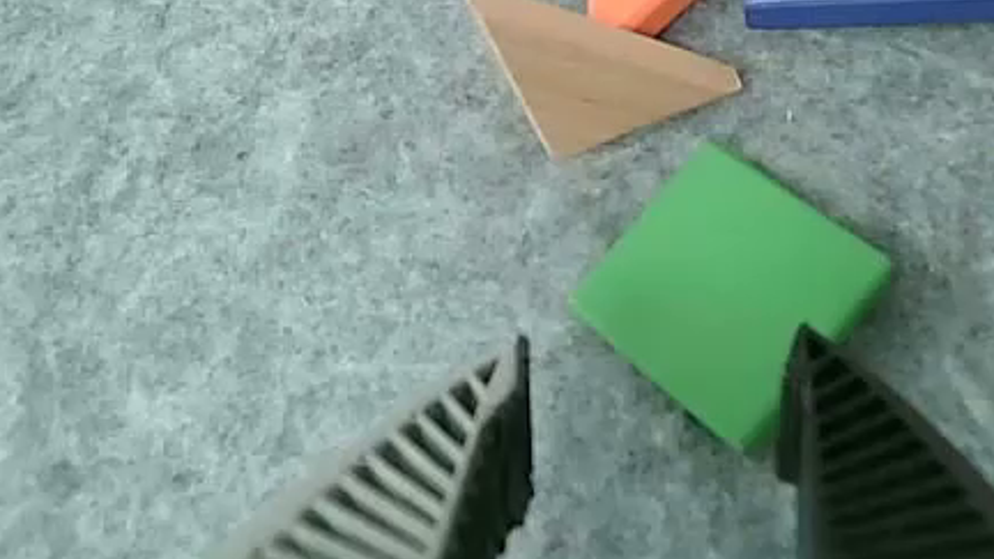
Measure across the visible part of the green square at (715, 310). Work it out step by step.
Real size ≈ 3.1 cm
Opposite edges: (659, 387), (800, 196)
Size in the image = √((800 − 659)² + (387 − 196)²) = 237 px
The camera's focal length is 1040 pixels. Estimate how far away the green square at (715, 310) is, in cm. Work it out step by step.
Distance = focal length × real size ÷ size in the image = 1040 × 3.1 ÷ 237 = 13.6 cm
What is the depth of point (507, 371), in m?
0.115
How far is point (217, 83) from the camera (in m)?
0.178
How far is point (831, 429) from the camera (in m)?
0.106
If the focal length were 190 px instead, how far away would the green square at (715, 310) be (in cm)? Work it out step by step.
Distance = focal length × real size ÷ size in the image = 190 × 3.1 ÷ 237 = 2.5 cm
